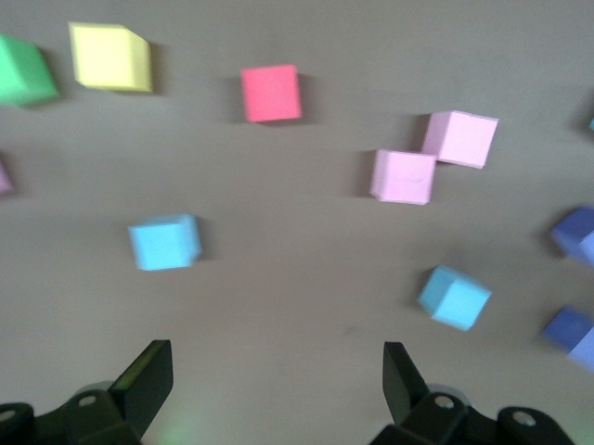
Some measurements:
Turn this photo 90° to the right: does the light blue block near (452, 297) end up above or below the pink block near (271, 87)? below
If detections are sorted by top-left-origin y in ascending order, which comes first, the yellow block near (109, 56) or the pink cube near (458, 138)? the yellow block
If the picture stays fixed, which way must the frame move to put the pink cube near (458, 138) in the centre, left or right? right
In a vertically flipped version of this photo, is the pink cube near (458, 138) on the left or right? right
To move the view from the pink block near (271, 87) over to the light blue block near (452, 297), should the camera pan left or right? right
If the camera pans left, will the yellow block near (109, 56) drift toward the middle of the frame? yes
